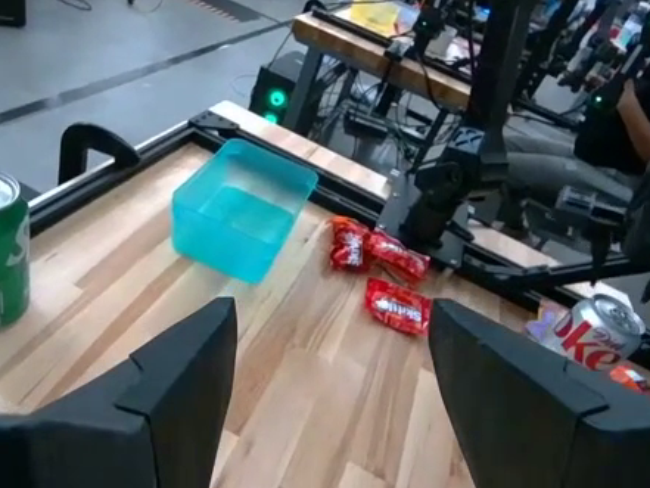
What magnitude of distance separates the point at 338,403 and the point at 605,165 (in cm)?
179.8

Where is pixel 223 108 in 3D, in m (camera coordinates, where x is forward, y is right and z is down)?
(0.825, -0.180, -0.238)

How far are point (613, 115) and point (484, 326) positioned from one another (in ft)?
6.097

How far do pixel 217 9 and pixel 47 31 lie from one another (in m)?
2.039

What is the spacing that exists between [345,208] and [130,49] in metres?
3.086

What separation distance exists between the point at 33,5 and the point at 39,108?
1500mm

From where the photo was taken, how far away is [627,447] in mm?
55

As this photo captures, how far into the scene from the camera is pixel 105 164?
568 millimetres

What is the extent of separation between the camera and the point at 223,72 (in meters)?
3.388

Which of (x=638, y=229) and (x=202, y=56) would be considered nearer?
(x=638, y=229)

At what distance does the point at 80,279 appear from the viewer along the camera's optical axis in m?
0.441

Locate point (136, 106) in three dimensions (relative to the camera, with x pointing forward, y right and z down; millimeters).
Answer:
(2579, -1052, -762)

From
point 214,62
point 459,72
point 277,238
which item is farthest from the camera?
point 214,62

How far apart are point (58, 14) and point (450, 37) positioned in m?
2.787

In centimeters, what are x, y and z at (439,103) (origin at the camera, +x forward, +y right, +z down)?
(165.4, 38.9, -47.9)

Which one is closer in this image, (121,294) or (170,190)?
(121,294)

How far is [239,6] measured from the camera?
4874 millimetres

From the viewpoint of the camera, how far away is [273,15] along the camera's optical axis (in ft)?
16.506

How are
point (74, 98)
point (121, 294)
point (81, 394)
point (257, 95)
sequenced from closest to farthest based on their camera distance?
point (81, 394)
point (121, 294)
point (257, 95)
point (74, 98)

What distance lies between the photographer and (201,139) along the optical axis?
70.4cm

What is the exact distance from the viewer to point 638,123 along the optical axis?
4.860 ft

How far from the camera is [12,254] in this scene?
1.091 ft

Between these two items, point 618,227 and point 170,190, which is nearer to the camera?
point 618,227
